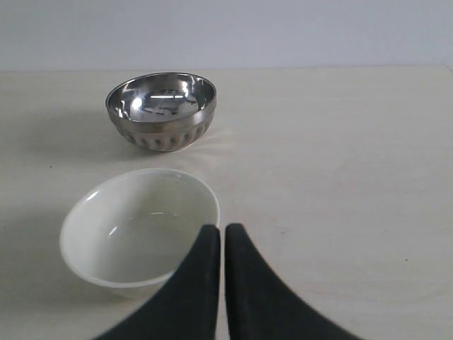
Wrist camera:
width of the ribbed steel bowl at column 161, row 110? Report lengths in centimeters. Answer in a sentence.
The width of the ribbed steel bowl at column 161, row 110 is 12.2 centimeters.
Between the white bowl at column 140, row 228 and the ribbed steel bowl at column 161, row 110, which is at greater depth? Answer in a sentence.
Of the white bowl at column 140, row 228 and the ribbed steel bowl at column 161, row 110, the one with the larger depth is the ribbed steel bowl.
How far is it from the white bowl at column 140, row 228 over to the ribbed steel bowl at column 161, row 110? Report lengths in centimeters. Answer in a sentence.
As the crow flies, the white bowl at column 140, row 228 to the ribbed steel bowl at column 161, row 110 is 18.4 centimeters.
